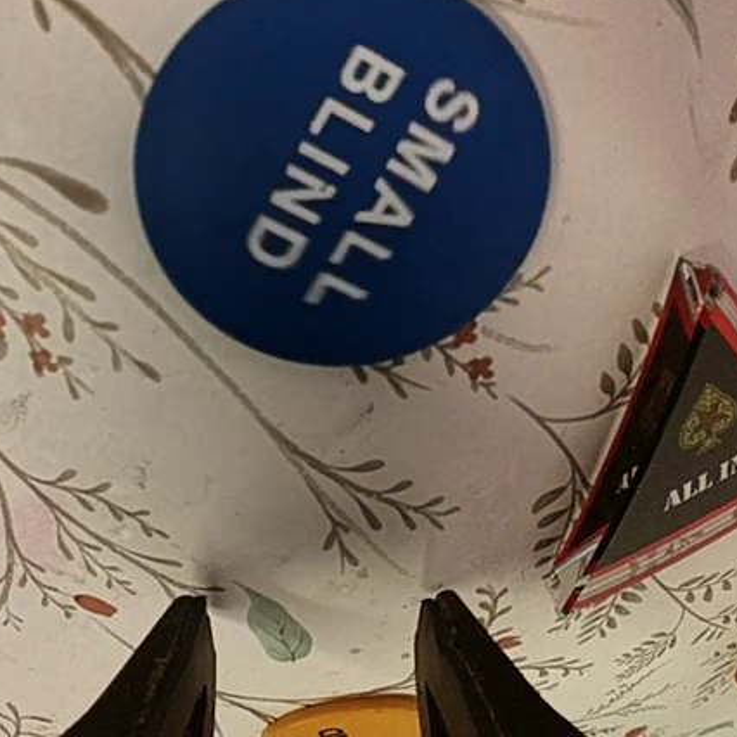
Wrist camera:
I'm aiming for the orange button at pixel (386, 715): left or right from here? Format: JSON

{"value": "right"}

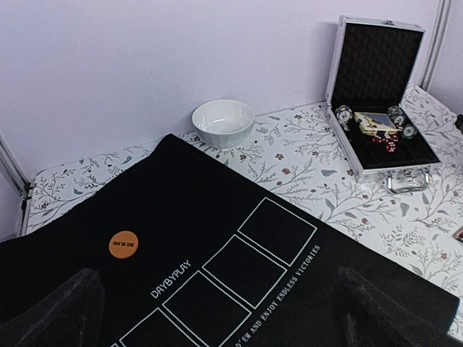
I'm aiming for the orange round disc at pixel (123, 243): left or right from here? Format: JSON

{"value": "left"}

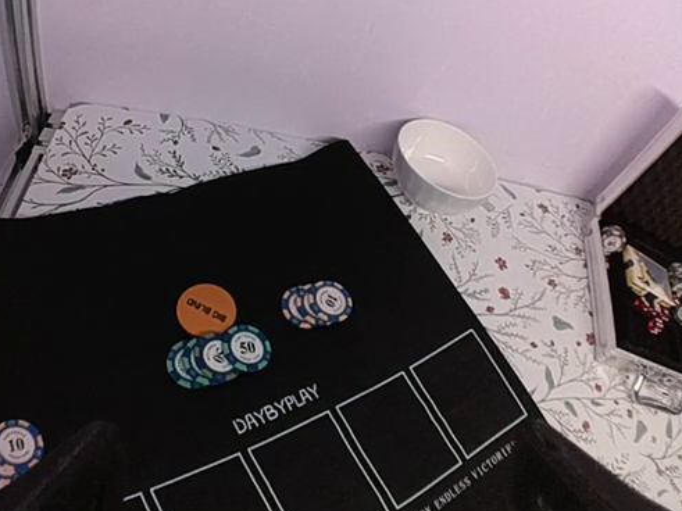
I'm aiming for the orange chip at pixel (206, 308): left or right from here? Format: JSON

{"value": "left"}

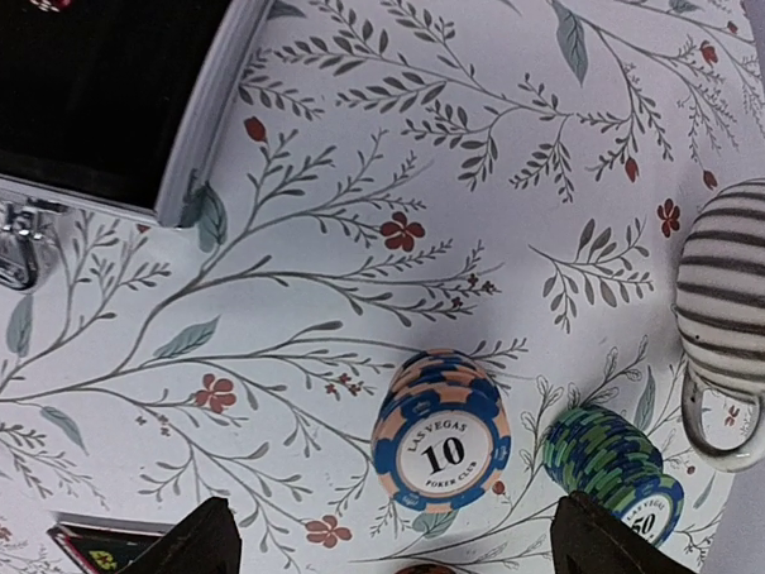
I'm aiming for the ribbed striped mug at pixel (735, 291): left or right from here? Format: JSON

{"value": "right"}

